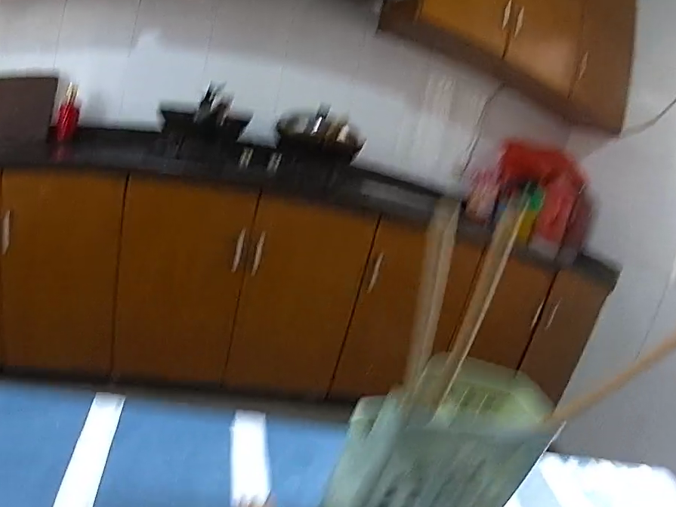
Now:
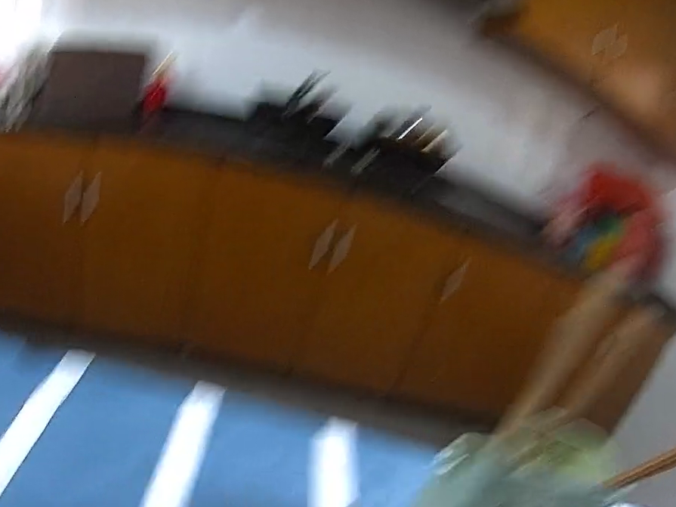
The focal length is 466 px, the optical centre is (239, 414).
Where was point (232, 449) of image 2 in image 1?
[139, 452]
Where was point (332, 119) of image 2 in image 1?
[242, 120]
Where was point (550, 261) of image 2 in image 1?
[472, 236]
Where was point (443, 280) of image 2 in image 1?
[366, 270]
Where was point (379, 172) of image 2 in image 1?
[291, 169]
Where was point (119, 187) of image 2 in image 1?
[34, 214]
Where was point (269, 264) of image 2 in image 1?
[188, 274]
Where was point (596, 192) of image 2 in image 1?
[512, 165]
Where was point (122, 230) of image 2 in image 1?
[41, 257]
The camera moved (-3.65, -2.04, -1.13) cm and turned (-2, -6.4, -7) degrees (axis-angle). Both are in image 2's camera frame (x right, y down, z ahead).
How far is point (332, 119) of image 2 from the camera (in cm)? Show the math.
In image 1: (242, 120)
Lens distortion: too large to triangulate
Estimated depth: about 126.4 cm
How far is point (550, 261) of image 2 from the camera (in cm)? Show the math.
In image 1: (472, 236)
Lens distortion: too large to triangulate
Estimated depth: about 123.4 cm
